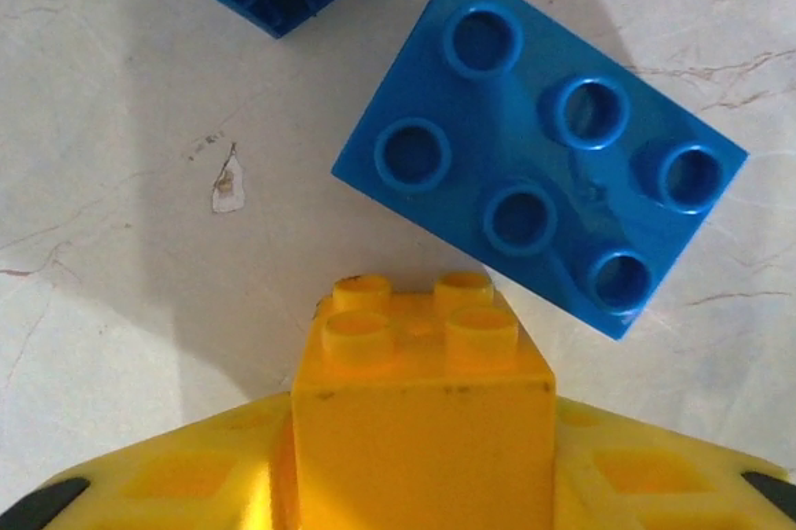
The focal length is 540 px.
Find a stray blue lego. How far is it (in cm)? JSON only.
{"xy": [505, 136], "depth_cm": 6.9}
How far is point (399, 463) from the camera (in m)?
0.069
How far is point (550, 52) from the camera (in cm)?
6.8
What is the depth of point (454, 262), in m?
0.093
